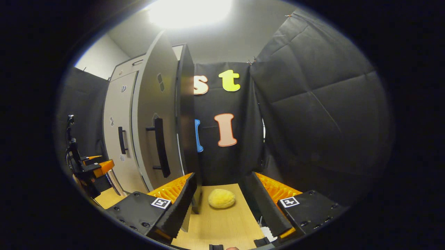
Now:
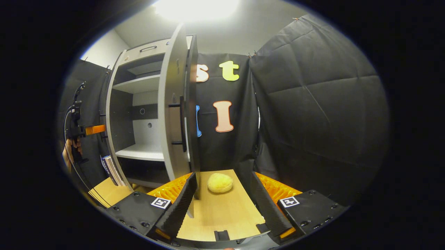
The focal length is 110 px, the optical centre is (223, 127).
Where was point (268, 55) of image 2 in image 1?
[268, 60]
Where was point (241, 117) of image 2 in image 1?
[245, 130]
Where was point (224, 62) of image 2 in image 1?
[223, 71]
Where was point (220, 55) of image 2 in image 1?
[219, 64]
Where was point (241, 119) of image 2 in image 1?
[244, 132]
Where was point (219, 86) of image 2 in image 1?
[220, 98]
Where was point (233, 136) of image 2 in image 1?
[237, 150]
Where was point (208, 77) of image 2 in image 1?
[208, 88]
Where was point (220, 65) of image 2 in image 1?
[220, 75]
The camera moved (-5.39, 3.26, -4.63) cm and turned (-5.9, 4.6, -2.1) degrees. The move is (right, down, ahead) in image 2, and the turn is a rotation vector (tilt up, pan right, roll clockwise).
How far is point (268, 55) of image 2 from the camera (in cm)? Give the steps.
In image 1: (268, 60)
Lens distortion: too large to triangulate
Depth ≈ 65.5 cm
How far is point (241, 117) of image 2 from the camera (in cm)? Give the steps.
In image 1: (245, 130)
Lens distortion: small
With the camera's turn undone = (245, 130) rotated by (5.9, -4.6, 2.1) degrees = (236, 119)
Shift in x = 236 - 241 = -5 px, too small to triangulate
Depth ≈ 99.9 cm
